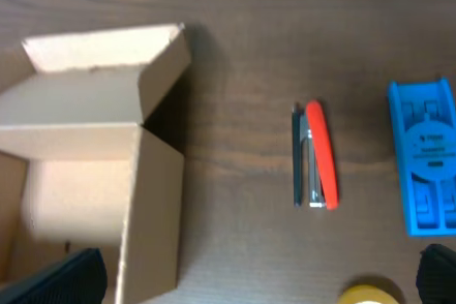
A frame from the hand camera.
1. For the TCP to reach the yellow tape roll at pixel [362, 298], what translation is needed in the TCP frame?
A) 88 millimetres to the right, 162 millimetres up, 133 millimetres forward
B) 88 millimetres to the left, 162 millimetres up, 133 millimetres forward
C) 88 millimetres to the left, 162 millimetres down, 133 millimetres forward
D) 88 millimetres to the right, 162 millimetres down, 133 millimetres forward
D
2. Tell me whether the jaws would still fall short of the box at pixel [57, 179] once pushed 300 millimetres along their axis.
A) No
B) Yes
A
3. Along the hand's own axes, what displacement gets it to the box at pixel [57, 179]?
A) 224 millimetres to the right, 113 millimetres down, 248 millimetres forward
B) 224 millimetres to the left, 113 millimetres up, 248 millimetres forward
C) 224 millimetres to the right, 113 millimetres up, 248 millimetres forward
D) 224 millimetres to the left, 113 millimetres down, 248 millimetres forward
D
